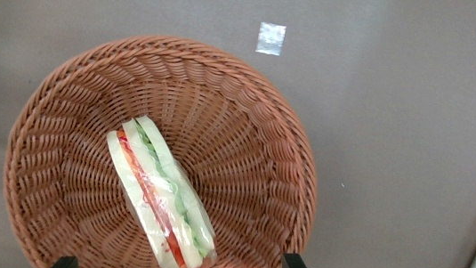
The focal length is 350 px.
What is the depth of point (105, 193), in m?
0.36
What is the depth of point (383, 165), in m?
0.37
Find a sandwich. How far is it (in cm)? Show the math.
Location: (161, 199)
Endpoints: (134, 208), (188, 182)
Apparent span = √((188 − 134)² + (208 − 182)²) = 60 px
Physical span ≈ 4.9 cm
Depth = focal length × physical span / apparent span = 350 × 4.9 / 60 = 28.6 cm
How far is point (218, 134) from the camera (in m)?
0.35
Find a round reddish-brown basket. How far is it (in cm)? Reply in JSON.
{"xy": [60, 111], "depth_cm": 32.3}
